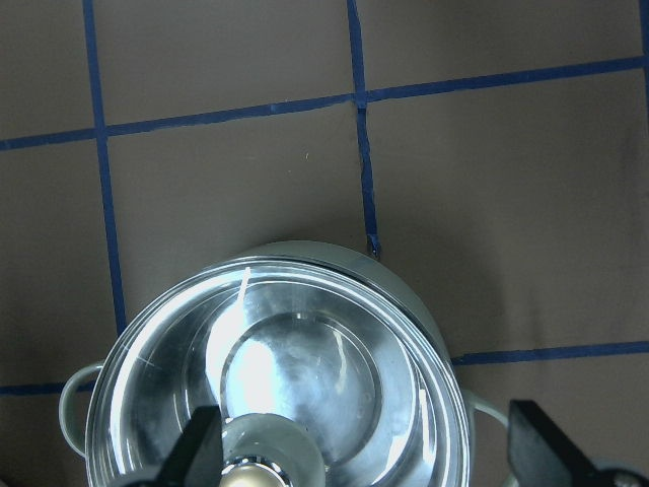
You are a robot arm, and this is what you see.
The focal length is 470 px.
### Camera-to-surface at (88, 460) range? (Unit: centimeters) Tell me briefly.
Close to 30.5cm.

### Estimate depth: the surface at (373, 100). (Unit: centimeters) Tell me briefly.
About 41.3cm from the camera.

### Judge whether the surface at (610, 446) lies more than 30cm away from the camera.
Yes.

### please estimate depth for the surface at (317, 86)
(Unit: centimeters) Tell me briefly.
Maybe 41.7cm.

